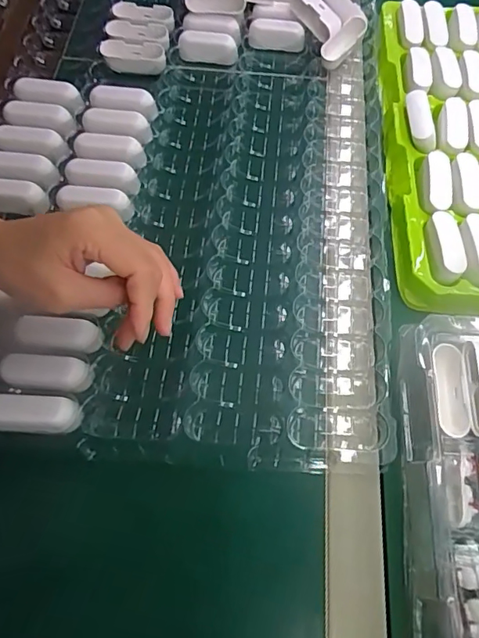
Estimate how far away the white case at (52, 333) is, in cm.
38.7
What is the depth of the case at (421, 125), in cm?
50.0
